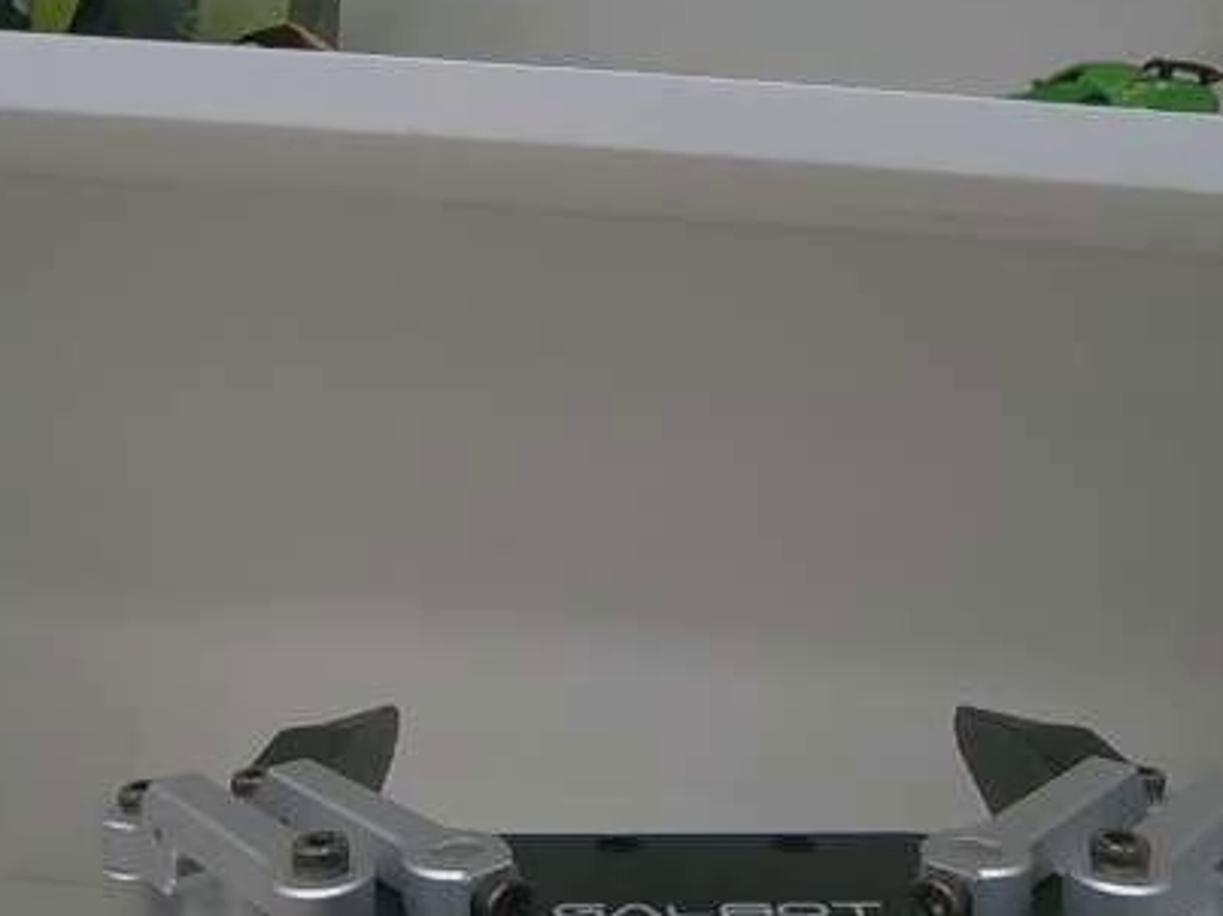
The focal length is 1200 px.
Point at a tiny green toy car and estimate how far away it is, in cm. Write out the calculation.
Location: (1103, 83)
Opposite edges: (1050, 76), (1216, 88)
Span in pixels = √((1216 - 1050)² + (88 - 76)²) = 166 px
Actual span ≈ 4.5 cm
Distance = focal length × actual span / span in pixels = 1200 × 4.5 / 166 = 32.5 cm
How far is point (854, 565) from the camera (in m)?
0.533
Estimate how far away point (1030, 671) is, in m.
0.538
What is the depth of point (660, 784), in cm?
55.1
